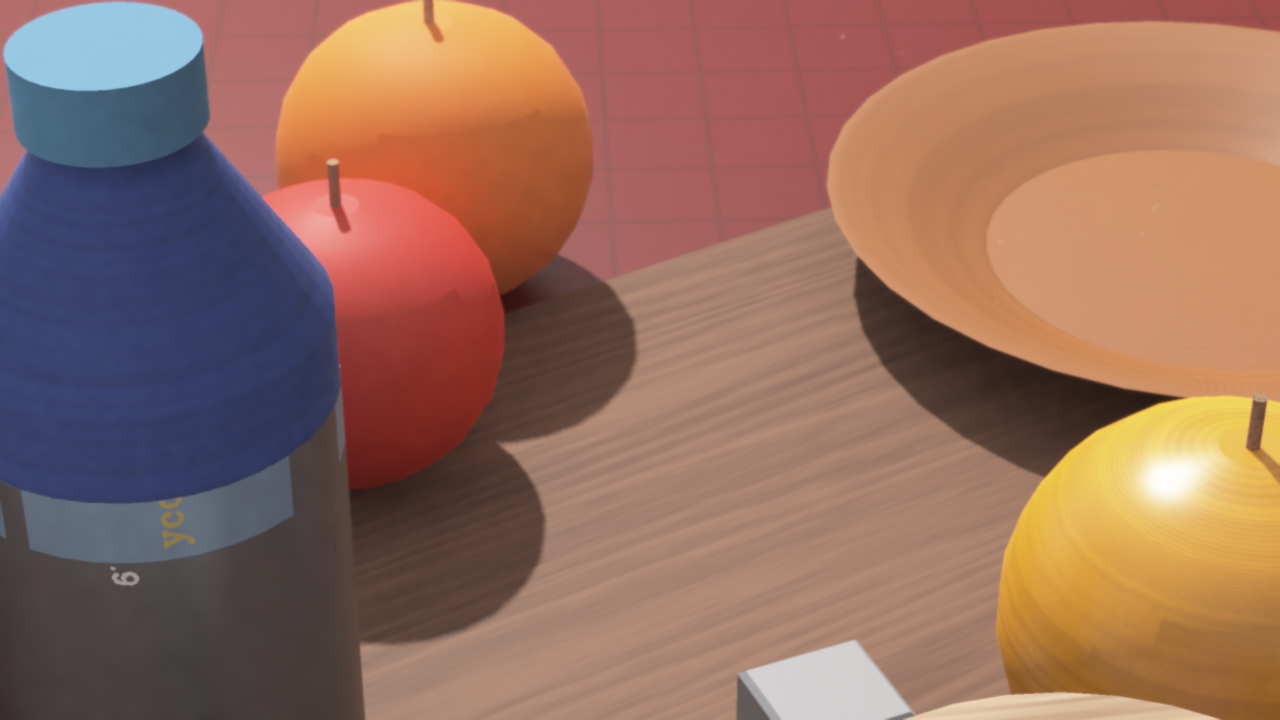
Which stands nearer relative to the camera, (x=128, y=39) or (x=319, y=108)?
(x=128, y=39)

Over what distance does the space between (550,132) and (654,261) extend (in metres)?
0.062

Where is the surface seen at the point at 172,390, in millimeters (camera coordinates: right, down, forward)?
(-71, 5, 416)

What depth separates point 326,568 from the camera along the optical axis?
454mm

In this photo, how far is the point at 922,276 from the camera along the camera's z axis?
62.7 cm

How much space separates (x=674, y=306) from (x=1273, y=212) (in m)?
0.154

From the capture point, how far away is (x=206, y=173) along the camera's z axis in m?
0.422

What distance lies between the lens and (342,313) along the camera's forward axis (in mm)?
545

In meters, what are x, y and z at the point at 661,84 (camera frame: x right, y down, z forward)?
(0.006, -0.075, 0.743)

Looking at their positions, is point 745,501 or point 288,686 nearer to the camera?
point 288,686

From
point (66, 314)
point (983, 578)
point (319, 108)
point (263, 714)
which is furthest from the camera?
point (319, 108)

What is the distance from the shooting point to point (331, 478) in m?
0.449

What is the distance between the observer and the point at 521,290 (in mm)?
653

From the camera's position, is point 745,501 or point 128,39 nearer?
point 128,39

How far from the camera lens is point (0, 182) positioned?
2.287 feet

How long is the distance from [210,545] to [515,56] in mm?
213

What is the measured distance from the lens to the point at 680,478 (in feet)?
1.928

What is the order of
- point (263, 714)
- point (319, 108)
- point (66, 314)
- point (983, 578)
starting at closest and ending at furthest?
point (66, 314), point (263, 714), point (983, 578), point (319, 108)

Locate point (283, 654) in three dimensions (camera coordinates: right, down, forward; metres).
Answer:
(-0.059, 0.049, 0.451)

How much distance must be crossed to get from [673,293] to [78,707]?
0.239m

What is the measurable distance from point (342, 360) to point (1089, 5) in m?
0.321

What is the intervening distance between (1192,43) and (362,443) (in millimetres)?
280

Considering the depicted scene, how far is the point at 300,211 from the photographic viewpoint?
56.0 centimetres
